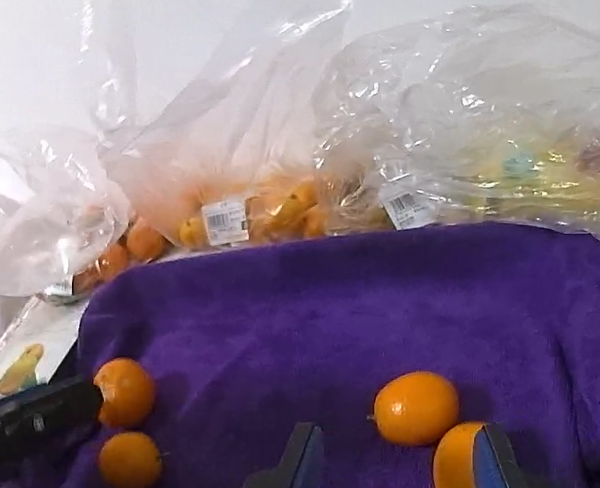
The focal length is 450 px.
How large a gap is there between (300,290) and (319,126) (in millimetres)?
114

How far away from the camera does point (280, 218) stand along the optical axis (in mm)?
361

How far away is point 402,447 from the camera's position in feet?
0.595

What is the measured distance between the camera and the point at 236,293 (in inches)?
12.50

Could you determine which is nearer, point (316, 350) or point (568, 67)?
point (568, 67)

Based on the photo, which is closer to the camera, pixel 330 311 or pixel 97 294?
pixel 330 311

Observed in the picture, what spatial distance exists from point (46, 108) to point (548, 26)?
593 millimetres

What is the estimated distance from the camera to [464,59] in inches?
5.92

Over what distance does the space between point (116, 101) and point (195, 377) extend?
0.167m

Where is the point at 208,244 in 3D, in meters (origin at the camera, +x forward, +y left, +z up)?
(0.409, 0.083, 0.001)

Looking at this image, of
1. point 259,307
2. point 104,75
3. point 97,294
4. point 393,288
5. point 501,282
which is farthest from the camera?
point 97,294

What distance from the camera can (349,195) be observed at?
316 millimetres

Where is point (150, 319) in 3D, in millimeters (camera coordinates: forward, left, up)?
(334, 117, -53)

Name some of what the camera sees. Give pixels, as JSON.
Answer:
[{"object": "oval fruit", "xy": [462, 475]}]

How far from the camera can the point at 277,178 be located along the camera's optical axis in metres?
0.364

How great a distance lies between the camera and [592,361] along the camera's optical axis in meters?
0.155

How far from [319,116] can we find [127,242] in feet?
0.811

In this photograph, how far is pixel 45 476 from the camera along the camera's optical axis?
0.719 ft
